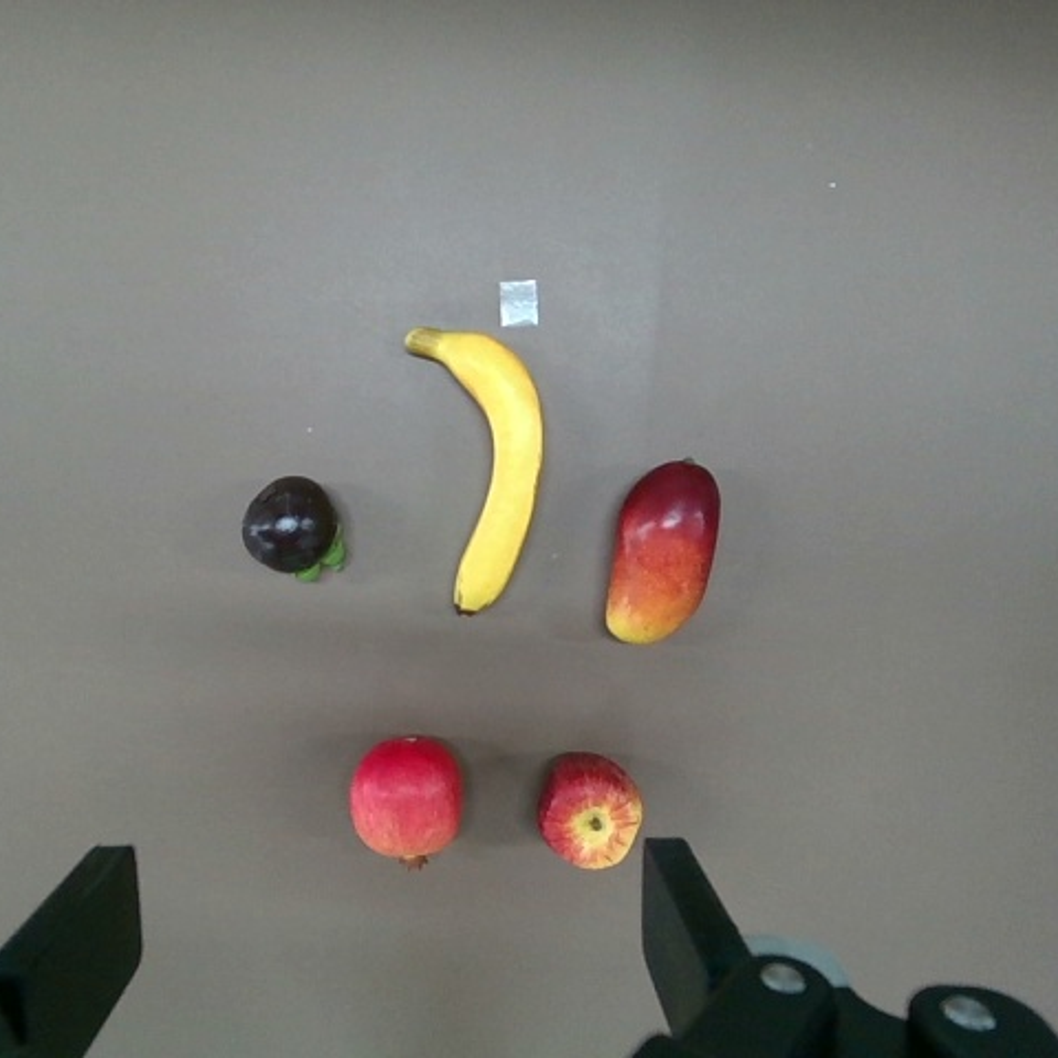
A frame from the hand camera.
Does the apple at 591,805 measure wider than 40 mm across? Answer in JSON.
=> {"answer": true}
